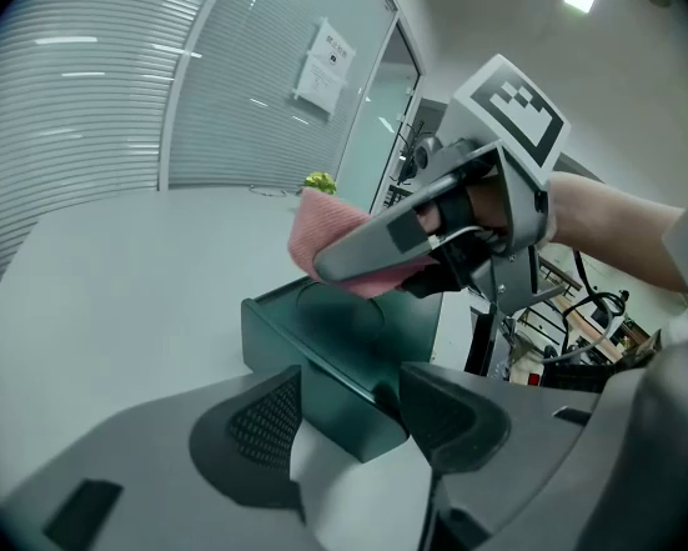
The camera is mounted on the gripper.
Can you see whether pixel (430, 118) or pixel (372, 446) is farther from the camera?

pixel (430, 118)

I want to know how far the dark green rectangular box @ (346, 337) is from the camera. Round it.

about 13 centimetres

From where the camera sits, does pixel (363, 406) lie nearer than pixel (430, 314)?

yes

What's the camera's distance to pixel (412, 381)? Round it.

about 6 centimetres

Which of these two is further from the camera: pixel (292, 106), pixel (225, 290)?

pixel (292, 106)

Checking: how far is pixel (292, 106) from the dark green rectangular box @ (346, 337)? Round it.

about 109 centimetres

